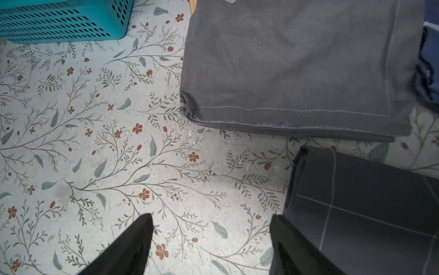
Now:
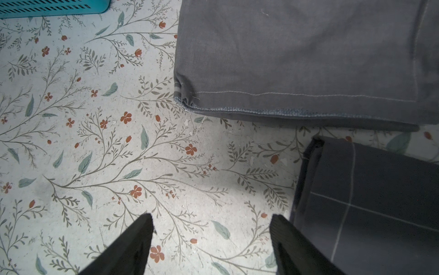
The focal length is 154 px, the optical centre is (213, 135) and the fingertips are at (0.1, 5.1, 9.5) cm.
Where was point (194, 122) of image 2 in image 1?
[196, 133]
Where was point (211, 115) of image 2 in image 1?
[212, 127]
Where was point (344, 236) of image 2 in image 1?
[328, 234]
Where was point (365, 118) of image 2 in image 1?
[345, 130]
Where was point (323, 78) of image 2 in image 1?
[308, 95]
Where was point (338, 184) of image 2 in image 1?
[321, 188]
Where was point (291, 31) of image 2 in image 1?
[280, 56]
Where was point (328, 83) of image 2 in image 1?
[312, 100]
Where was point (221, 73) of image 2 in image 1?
[220, 91]
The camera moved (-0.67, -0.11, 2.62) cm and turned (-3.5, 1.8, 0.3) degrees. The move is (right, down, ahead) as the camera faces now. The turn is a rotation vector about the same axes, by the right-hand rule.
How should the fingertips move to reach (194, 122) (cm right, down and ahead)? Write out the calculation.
Same point in image 1: (196, 133)
Lens distortion: small
Without the rotation = (196, 133) rotated by (3.5, -1.8, -0.3) degrees = (191, 124)
Parallax in x = 191 - 194 = -3 px, too small to triangulate
Depth ≈ 20.5 cm
Right of the camera = (x - centre x) · depth / focal length = (194 - 213) · 20.5 / 154 = -2.5 cm
Down from the camera = (y - centre y) · depth / focal length = (122 - 135) · 20.5 / 154 = -1.7 cm
From the fingertips = (right, down, depth) - fingertips = (-2.5, -1.7, 20.5) - (0.1, 5.1, 9.5) = (-2.6, -6.8, 11.0) cm
Would the fingertips close on that exact spot? no
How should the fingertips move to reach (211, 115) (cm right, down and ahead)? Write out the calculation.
Same point in image 1: (212, 127)
Lens distortion: small
Without the rotation = (212, 127) rotated by (3.5, -1.8, -0.3) degrees = (207, 118)
Parallax in x = 207 - 211 = -4 px, too small to triangulate
Depth ≈ 18.9 cm
Right of the camera ≈ -0.2 cm
Down from the camera ≈ -2.3 cm
From the fingertips = (right, down, depth) - fingertips = (-0.2, -2.3, 18.9) - (0.1, 5.1, 9.5) = (-0.3, -7.4, 9.4) cm
Would the fingertips close on that exact spot? no
